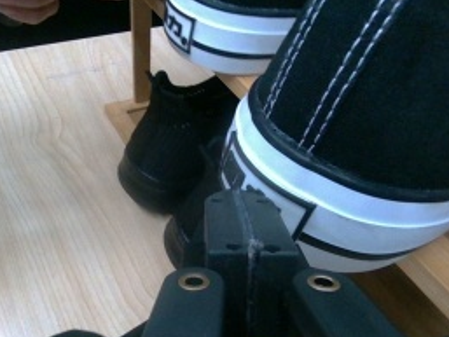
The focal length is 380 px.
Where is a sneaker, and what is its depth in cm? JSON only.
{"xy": [226, 30], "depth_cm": 17.9}
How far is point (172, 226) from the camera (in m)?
0.32
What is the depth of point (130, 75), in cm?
50.9
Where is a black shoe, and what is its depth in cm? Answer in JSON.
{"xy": [187, 116], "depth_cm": 29.8}
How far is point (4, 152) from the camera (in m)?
0.40
